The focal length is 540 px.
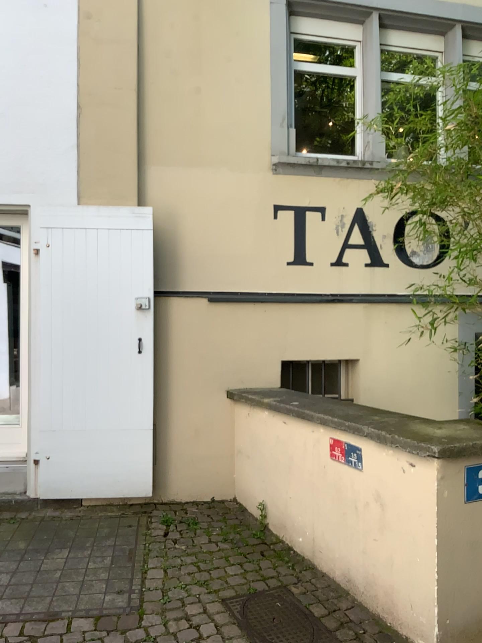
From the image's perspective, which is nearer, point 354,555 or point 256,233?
point 354,555

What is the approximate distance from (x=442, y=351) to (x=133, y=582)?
9.80 ft

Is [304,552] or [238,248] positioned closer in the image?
[304,552]

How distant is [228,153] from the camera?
4.24m

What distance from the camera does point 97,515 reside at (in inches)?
146

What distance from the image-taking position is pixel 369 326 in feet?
14.4

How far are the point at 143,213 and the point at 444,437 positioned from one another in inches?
99.8

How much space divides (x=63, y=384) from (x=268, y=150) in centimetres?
240

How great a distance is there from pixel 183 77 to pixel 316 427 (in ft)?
9.40

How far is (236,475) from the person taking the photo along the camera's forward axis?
404 centimetres

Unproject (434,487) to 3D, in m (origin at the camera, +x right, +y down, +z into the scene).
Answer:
(0.80, 0.70, 2.23)

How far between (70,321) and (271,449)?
1.65 meters

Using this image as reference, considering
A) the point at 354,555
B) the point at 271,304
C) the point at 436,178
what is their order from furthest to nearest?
the point at 271,304 → the point at 436,178 → the point at 354,555

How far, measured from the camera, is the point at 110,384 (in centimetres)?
379

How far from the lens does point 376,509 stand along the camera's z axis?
8.42ft

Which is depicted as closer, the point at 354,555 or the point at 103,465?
the point at 354,555

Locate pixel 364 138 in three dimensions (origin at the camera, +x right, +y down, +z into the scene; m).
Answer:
(1.05, -1.55, 4.59)

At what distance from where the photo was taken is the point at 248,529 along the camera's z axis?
3.52m

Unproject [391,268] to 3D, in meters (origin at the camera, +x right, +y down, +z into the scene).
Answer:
(1.25, -0.43, 4.49)

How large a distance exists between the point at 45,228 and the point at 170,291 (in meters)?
0.99

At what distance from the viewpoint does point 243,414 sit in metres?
3.97

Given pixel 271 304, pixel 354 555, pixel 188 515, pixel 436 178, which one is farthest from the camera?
pixel 271 304

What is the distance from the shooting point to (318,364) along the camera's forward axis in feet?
14.1
